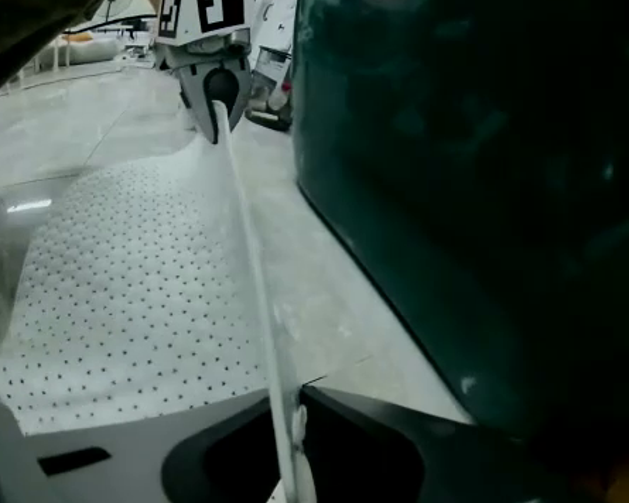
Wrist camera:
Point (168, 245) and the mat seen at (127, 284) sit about 7.1 cm from each other.
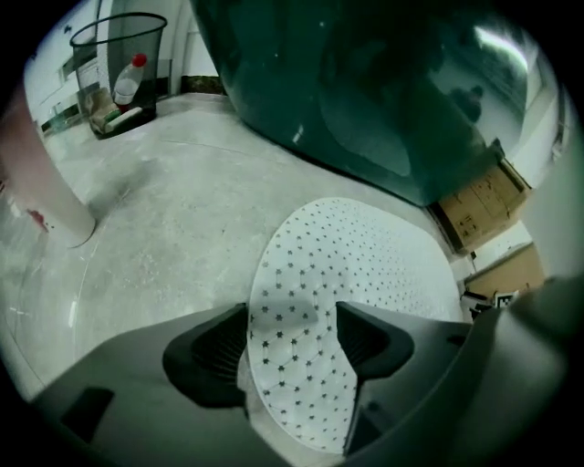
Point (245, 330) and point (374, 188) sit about 41.4 cm from each other.
